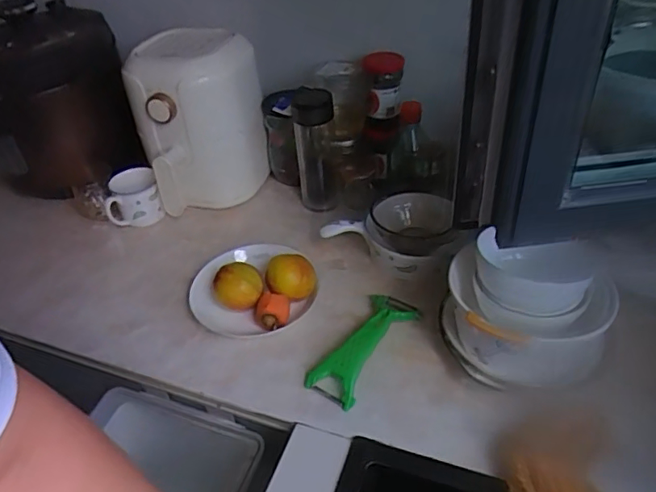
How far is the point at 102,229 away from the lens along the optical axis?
3.005ft

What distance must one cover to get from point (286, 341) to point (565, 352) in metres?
0.334

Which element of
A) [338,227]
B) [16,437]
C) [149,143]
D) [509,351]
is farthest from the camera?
[149,143]

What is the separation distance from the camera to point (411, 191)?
2.685 ft

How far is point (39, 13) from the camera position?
2.893 ft

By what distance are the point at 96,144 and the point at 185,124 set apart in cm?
18.1

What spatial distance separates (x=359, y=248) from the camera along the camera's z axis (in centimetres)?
81.3

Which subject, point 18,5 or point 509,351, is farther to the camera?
point 18,5

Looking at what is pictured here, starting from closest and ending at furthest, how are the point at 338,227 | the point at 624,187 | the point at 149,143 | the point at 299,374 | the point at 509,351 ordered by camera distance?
the point at 624,187 → the point at 509,351 → the point at 299,374 → the point at 338,227 → the point at 149,143

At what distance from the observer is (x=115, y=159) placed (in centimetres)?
88.6

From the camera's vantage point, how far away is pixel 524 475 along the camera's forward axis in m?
0.501

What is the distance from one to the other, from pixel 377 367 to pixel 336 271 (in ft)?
0.607

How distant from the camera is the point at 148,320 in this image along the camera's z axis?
738 mm

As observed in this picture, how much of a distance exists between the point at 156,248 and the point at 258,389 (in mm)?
347

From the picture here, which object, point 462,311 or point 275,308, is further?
point 275,308

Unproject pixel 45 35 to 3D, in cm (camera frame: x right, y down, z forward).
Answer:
(-45.4, -33.9, 85.1)

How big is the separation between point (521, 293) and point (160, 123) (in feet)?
1.881

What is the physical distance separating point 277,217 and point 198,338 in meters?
0.258

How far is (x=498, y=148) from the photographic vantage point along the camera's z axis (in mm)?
451

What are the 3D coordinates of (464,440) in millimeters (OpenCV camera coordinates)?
(146, 209, 571)

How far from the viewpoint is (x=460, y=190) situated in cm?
49.8

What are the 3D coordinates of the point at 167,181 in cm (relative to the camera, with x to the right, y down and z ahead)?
(-25.6, -10.2, 84.6)
